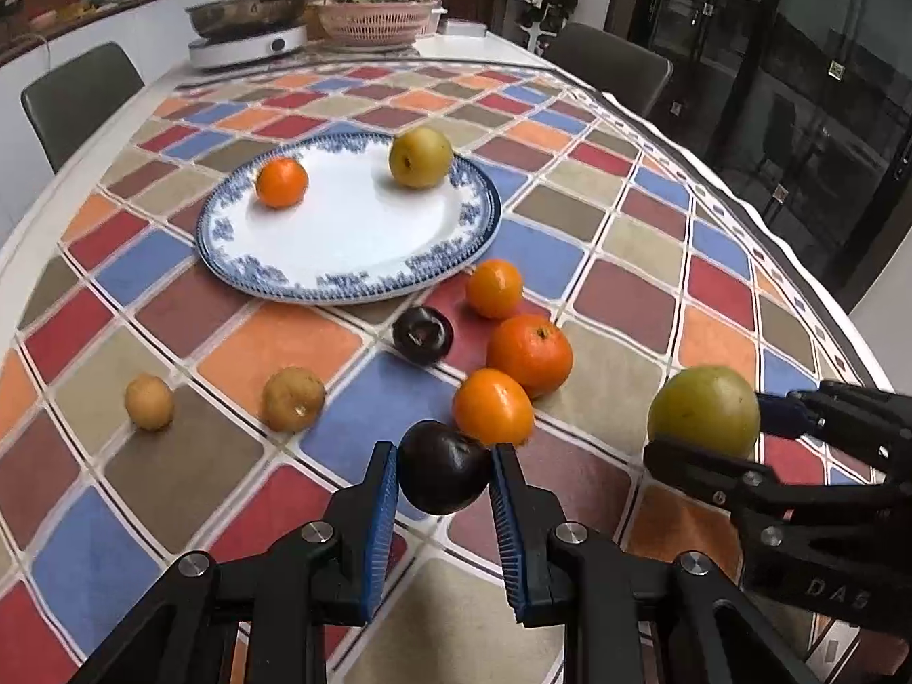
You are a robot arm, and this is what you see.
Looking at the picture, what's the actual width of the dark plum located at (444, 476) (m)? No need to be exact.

0.03 meters.

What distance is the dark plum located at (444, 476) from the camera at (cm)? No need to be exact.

11 centimeters.

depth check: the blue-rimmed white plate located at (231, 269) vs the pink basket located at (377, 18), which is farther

The pink basket.

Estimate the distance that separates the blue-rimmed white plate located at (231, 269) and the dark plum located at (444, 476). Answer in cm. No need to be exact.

19 centimeters.

